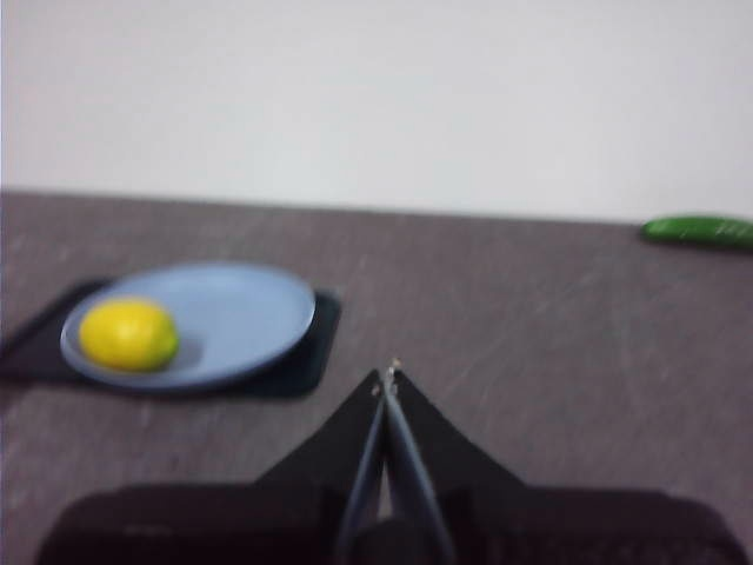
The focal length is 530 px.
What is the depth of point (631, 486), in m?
0.341
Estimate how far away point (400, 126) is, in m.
0.743
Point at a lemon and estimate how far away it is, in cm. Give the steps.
Pixel: (127, 336)
Opposite edges: (128, 297), (128, 372)
Apparent size = 372 - 297 = 75 px
Physical size: about 5.7 cm
Depth = focal length * physical size / apparent size = 530 * 5.7 / 75 = 40.3 cm
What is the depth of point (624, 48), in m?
0.683
